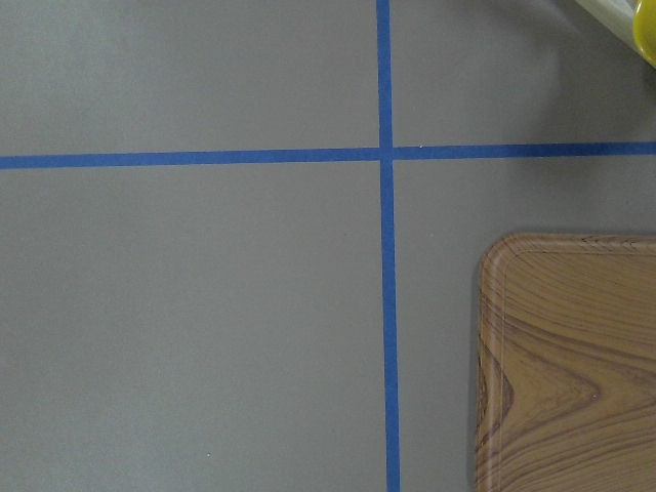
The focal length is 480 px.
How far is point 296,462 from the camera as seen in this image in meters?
0.374

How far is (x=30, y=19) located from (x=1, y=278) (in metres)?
0.212

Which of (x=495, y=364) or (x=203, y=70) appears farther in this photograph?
(x=203, y=70)

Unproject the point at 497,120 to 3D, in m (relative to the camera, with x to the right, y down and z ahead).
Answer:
(0.133, -0.100, 0.372)

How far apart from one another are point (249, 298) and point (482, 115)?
233mm

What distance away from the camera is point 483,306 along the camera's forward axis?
14.22 inches

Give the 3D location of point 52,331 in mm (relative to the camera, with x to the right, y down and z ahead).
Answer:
(-222, 67, 382)

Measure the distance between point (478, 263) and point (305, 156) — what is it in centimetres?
15.9

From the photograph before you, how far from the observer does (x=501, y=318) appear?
35.7cm

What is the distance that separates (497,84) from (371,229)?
0.150 meters

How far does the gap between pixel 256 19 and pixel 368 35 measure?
9.0 centimetres

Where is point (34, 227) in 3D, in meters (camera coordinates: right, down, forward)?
(-0.238, -0.017, 0.384)

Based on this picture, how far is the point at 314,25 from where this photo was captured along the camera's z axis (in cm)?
37.8

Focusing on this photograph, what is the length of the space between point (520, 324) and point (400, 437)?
12.7 cm

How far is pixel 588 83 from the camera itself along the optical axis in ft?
1.214

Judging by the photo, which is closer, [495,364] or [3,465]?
[495,364]

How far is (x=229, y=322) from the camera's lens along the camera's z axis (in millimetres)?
377

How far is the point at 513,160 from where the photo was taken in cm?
37.1

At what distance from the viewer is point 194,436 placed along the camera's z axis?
14.84 inches

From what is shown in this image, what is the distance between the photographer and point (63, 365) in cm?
38.1
